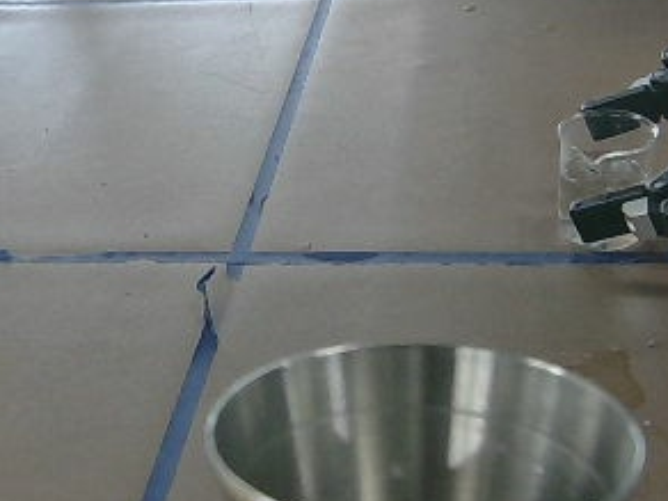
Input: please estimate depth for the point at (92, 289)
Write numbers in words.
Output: fifty-six centimetres
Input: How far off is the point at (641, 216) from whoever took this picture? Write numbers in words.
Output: fifty centimetres
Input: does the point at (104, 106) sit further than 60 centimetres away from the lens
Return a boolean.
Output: true
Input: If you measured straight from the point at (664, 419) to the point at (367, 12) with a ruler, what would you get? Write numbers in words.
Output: fifty-one centimetres
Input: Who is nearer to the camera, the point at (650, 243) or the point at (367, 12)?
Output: the point at (650, 243)
